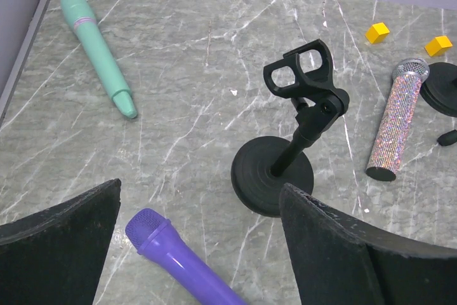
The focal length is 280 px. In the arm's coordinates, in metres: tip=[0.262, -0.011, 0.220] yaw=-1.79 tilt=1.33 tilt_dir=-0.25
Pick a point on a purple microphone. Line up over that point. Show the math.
Purple microphone: pixel (152, 234)
Spot straight below the gripper: (185, 241)
Offset right in the image ≈ -0.037 m
Offset up in the image ≈ -0.001 m
Image right, in the arm's axes = (cos(yaw), sin(yaw)) = (cos(-1.79), sin(-1.79)) = (-0.217, -0.976)
Image up, in the arm's axes = (-sin(yaw), cos(yaw)) = (0.976, -0.217)
Move = offset right · image right + offset up · image up = -0.037 · (-0.217, -0.976) + (-0.001) · (0.976, -0.217) = (0.007, 0.036) m
New position = tip + move = (0.262, -0.011) + (0.007, 0.036) = (0.269, 0.025) m
Length of the move = √(0.007² + 0.036²) = 0.037 m
Lined up already (within 0.02 m)? 0.037 ≥ 0.02, so no
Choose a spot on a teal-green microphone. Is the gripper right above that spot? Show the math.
Teal-green microphone: pixel (79, 23)
Spot straight below the gripper: (185, 241)
Offset right in the image ≈ -0.182 m
Offset up in the image ≈ 0.314 m
Image right, in the arm's axes = (cos(yaw), sin(yaw)) = (cos(-1.79), sin(-1.79)) = (-0.217, -0.976)
Image up, in the arm's axes = (-sin(yaw), cos(yaw)) = (0.976, -0.217)
Move = offset right · image right + offset up · image up = -0.182 · (-0.217, -0.976) + 0.314 · (0.976, -0.217) = (0.346, 0.109) m
New position = tip + move = (0.262, -0.011) + (0.346, 0.109) = (0.608, 0.098) m
Length of the move = √(0.346² + 0.109²) = 0.363 m
Lined up (within 0.02 m)? 0.363 ≥ 0.02, so no
